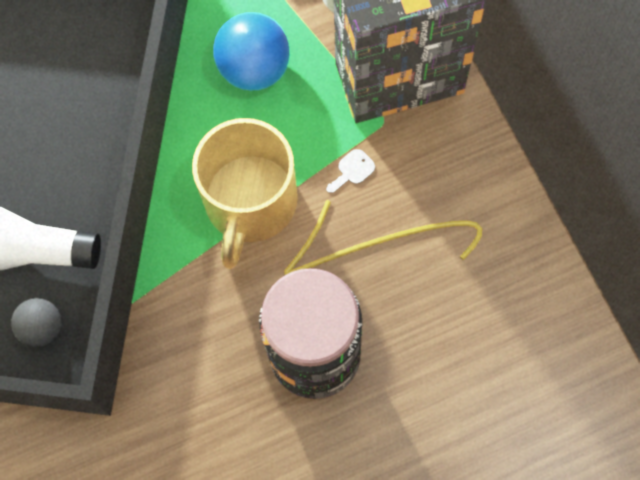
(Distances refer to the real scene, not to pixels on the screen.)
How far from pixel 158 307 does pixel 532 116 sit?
2.246ft

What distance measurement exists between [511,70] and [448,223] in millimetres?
551

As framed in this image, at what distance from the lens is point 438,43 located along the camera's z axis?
86.9cm

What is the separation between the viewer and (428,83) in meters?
0.935

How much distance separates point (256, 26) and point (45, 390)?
349 millimetres

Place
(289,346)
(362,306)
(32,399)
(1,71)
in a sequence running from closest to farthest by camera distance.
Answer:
1. (289,346)
2. (32,399)
3. (362,306)
4. (1,71)

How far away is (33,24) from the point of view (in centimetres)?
100.7

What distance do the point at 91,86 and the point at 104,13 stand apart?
7.5 cm

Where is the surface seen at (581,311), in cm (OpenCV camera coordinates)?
(21.9, 6.0, 91.4)

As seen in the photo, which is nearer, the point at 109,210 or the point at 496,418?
the point at 496,418

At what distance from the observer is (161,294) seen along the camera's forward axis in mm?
927

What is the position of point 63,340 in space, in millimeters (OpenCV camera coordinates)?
(-215, 84, 913)

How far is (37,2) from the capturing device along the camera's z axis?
1.014m

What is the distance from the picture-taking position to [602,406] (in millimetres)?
889

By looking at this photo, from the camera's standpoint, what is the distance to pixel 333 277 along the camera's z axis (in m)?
0.786

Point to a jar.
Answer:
(312, 333)

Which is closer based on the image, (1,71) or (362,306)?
(362,306)

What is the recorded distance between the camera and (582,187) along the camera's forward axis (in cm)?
135.7

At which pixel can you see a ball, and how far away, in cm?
[36,322], 87.9 cm
